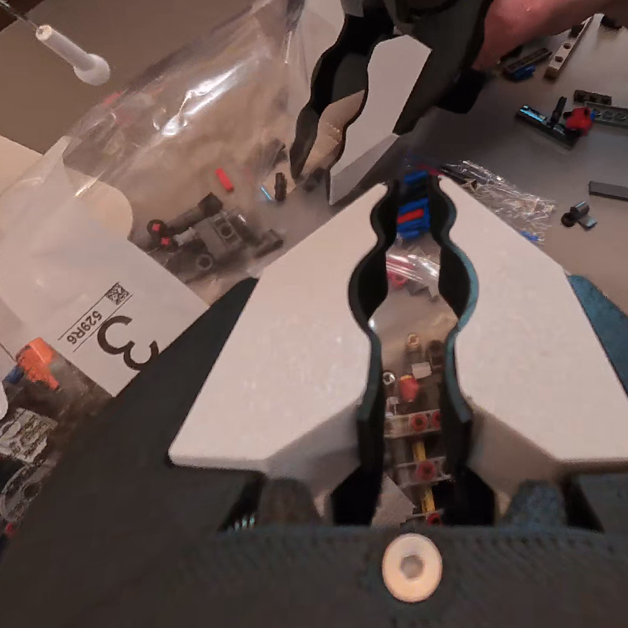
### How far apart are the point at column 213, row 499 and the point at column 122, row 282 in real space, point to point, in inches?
Between the point at column 213, row 499 and the point at column 122, row 282, the distance is 4.9 inches.

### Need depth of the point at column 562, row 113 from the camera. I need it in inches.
The point at column 562, row 113 sits 10.4 inches from the camera.

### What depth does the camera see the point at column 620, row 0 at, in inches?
The point at column 620, row 0 is at a depth of 7.5 inches.

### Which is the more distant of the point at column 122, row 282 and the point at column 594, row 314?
Comparing how far the point at column 122, row 282 and the point at column 594, row 314 are from the camera, the farther is the point at column 122, row 282.

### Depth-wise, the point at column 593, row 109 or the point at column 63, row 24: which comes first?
Depth-wise, of the point at column 593, row 109 and the point at column 63, row 24, the nearer is the point at column 593, row 109.

